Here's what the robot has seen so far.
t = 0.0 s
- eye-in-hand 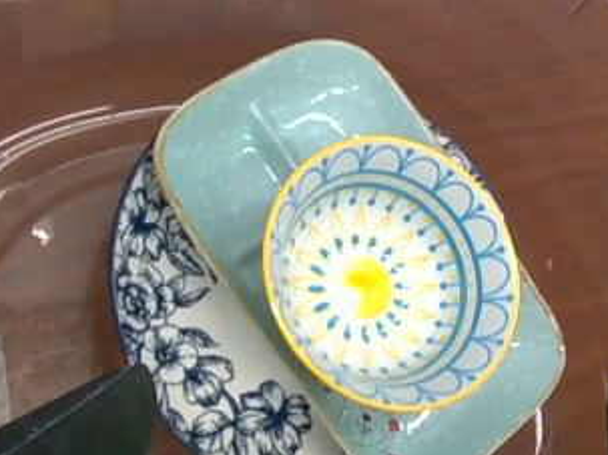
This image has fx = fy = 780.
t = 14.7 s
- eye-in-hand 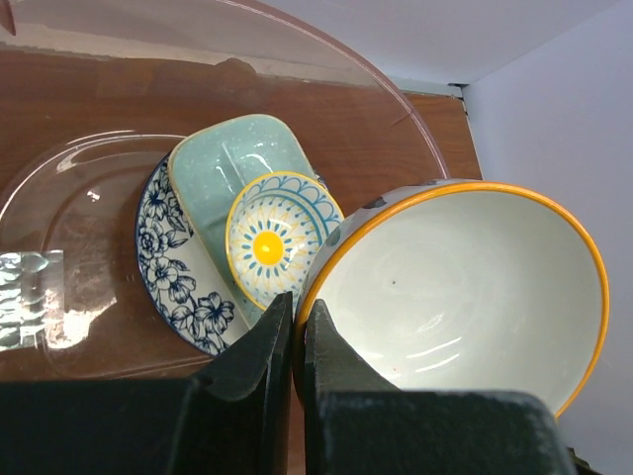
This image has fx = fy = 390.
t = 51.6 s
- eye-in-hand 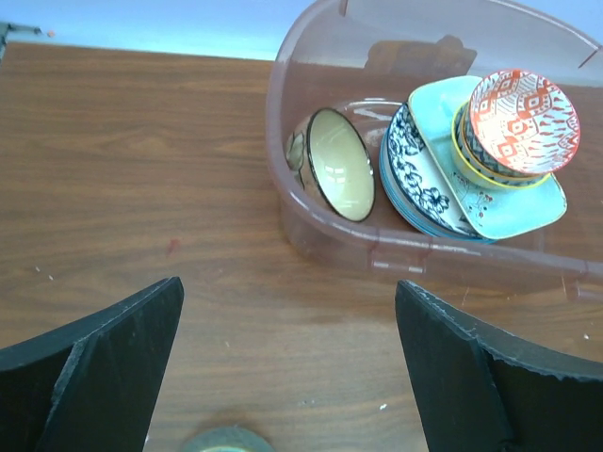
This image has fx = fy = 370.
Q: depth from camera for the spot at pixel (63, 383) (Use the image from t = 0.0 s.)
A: 0.384 meters
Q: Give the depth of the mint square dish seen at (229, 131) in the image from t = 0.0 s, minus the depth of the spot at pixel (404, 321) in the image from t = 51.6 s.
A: 0.244 meters
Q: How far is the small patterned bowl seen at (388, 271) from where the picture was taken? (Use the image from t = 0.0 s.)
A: 0.382 meters
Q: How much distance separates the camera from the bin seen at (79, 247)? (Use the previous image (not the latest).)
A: 0.319 meters
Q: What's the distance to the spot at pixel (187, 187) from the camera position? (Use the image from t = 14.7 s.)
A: 0.315 meters
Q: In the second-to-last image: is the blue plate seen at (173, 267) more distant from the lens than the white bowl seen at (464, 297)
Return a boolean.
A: true
